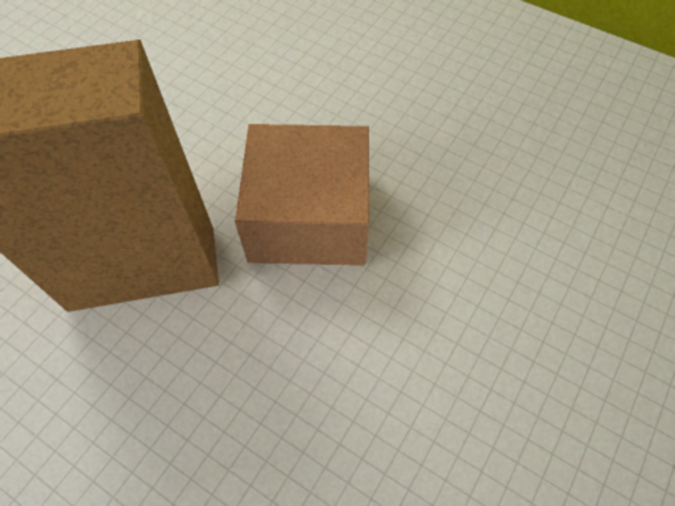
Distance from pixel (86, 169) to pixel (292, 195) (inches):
4.1 inches
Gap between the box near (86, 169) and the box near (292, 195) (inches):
0.7 inches
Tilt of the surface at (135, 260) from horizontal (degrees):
90°
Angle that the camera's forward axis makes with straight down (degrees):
29°
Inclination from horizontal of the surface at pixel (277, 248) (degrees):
90°
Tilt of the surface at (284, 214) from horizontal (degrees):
1°
